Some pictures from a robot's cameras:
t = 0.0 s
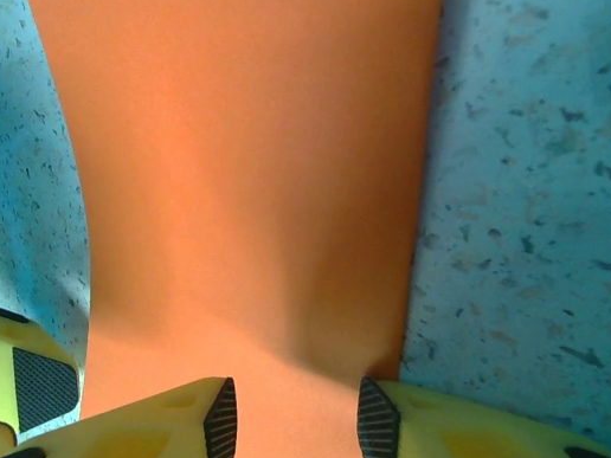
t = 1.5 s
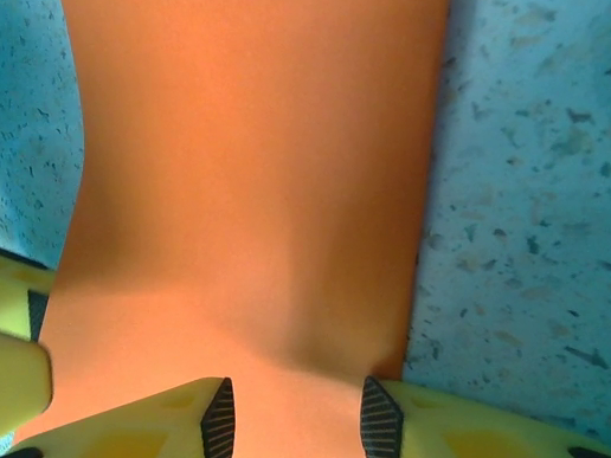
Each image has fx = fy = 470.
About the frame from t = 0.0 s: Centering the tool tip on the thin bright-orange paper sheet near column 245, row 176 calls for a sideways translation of 1.1 centimetres to the left.
